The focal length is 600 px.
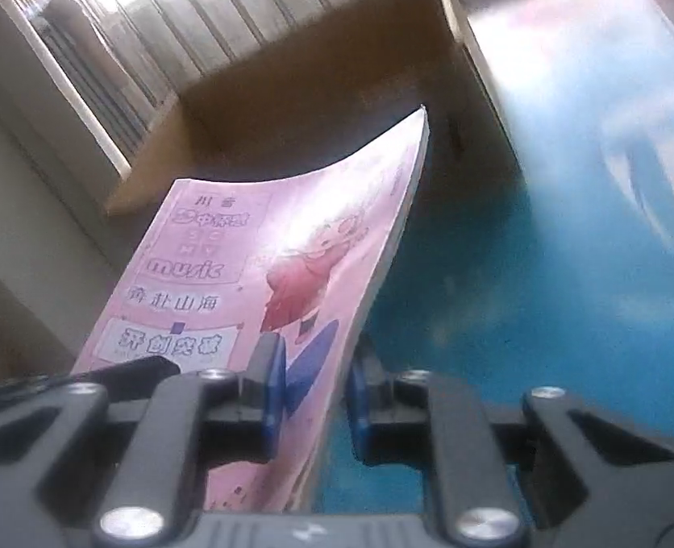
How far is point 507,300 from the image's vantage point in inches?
13.93

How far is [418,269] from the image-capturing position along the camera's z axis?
0.41m

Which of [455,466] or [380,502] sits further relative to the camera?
[380,502]

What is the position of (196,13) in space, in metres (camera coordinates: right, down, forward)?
(-0.578, -1.068, 2.264)

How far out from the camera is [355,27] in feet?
1.84

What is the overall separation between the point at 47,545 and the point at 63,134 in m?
1.40

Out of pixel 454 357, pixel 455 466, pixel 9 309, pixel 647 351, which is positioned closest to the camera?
pixel 455 466

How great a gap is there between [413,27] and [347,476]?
0.43m

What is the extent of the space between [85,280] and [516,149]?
129.1 centimetres

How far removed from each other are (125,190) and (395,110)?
27.3 centimetres

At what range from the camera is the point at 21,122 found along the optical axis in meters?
1.25

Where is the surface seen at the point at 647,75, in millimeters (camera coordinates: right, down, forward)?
(252, -152, 417)

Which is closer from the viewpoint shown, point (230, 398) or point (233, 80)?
point (230, 398)

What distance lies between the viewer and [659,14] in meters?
0.47

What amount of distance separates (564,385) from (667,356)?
56 millimetres

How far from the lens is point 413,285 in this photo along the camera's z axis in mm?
408

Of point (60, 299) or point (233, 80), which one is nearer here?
point (233, 80)

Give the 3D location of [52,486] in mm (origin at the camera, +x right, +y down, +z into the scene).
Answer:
(-34, 27, 65)

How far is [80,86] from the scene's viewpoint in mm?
1677

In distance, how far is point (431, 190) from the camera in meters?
0.43

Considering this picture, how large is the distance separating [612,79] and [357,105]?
0.23 metres

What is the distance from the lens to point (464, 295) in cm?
37.4

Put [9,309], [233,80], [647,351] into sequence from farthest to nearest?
[9,309], [233,80], [647,351]
